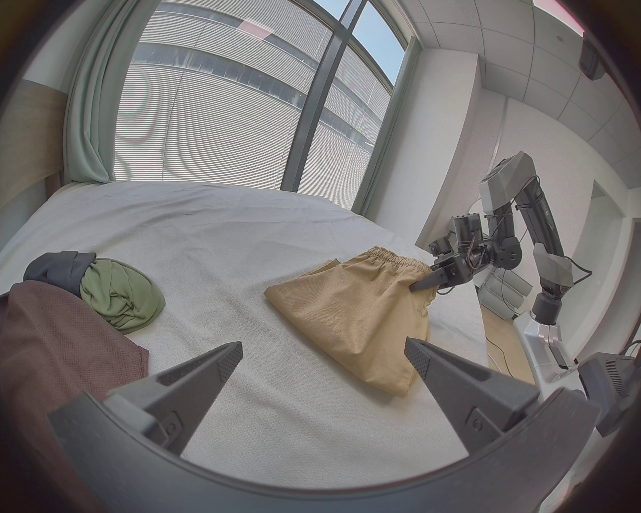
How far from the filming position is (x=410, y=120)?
1554mm

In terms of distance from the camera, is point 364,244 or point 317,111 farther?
point 317,111

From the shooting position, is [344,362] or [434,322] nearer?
[344,362]

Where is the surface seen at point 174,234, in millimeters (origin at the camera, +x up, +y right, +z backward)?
(53, -343, -331)

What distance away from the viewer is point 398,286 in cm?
29.6

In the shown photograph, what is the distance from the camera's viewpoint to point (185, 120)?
2.217 feet

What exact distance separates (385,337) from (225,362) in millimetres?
219

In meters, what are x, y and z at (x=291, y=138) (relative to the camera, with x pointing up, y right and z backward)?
(0.999, -0.242, -1.280)

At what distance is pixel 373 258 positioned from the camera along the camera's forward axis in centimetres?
36.9

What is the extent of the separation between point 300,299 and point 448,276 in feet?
0.915

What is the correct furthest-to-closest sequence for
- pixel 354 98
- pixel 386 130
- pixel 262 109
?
pixel 386 130
pixel 354 98
pixel 262 109

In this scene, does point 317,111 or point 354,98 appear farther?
point 354,98

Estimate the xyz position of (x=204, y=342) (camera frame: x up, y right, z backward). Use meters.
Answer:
(-0.105, -0.143, -0.175)

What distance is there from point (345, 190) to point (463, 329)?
1.794 metres

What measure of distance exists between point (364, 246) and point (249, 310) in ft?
1.728

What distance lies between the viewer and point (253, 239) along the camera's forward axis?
0.441 metres

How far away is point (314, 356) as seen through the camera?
0.213 m

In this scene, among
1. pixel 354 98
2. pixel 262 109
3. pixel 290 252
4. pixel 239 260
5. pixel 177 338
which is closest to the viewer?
pixel 177 338

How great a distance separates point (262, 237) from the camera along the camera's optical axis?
18.38 inches

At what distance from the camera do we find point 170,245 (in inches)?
11.62

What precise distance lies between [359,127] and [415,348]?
203.7cm

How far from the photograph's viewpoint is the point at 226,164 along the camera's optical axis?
1.036 m

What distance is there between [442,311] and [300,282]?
413mm
